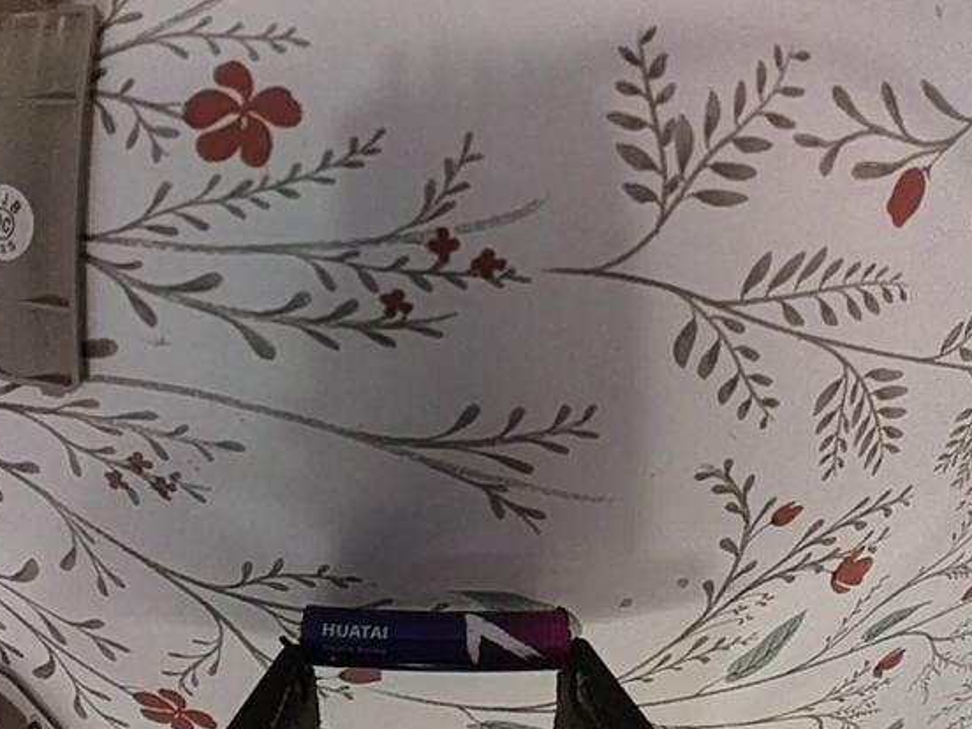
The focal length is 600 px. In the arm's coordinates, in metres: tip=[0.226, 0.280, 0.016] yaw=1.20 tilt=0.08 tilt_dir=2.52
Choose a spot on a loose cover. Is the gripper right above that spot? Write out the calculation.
Loose cover: pixel (25, 243)
Where the gripper would land: (435, 633)
Error right in the picture ≈ -0.058 m
Error up in the picture ≈ 0.074 m
Picture right, in the arm's axes = (cos(yaw), sin(yaw)) = (cos(1.20), sin(1.20)) = (0.362, 0.932)
Picture up, in the arm's axes = (-sin(yaw), cos(yaw)) = (-0.932, 0.362)
Move = error right * picture right + error up * picture up = -0.058 * (0.362, 0.932) + 0.074 * (-0.932, 0.362) = (-0.090, -0.027) m
New position = tip + move = (0.226, 0.280) + (-0.090, -0.027) = (0.136, 0.253) m
Length of the move = sqrt((-0.090)^2 + (-0.027)^2) = 0.094 m
Lined up (within 0.02 m)? 0.094 >= 0.02, so no
